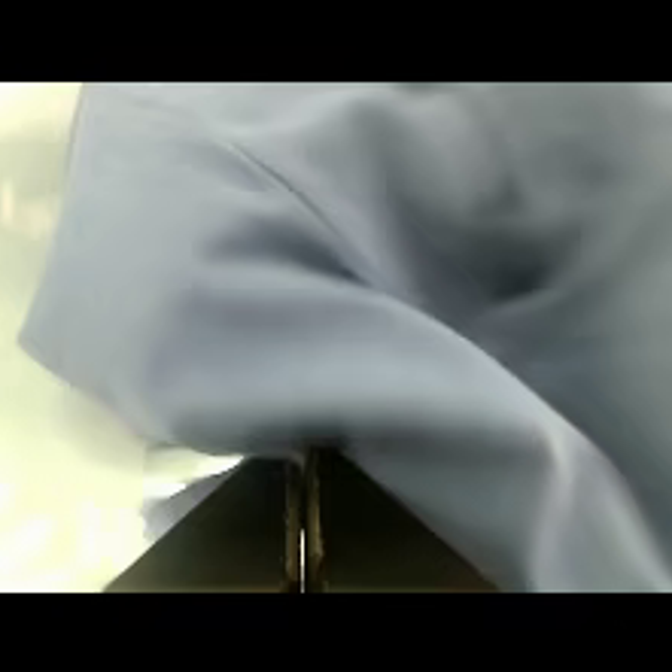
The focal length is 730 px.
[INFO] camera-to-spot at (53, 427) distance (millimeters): 202
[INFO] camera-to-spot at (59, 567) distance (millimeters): 219
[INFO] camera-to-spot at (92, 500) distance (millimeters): 219
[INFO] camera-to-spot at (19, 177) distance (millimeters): 169
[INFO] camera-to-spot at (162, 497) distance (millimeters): 235
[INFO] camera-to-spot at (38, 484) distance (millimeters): 205
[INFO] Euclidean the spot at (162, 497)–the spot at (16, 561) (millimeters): 47
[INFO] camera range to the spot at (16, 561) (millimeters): 209
